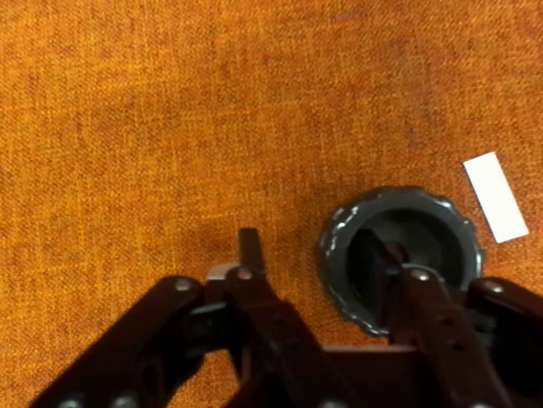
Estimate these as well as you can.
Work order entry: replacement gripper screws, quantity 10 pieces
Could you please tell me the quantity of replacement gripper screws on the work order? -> 10 pieces
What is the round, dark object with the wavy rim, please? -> A small bowl or cup-like container
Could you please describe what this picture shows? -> A black robot gripper reaches over an orange woven surface, with one finger over a dark round container and a small white rectangular piece lying nearby.
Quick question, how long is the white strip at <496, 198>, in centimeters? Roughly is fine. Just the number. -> 4
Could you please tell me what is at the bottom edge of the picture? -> A black gripper
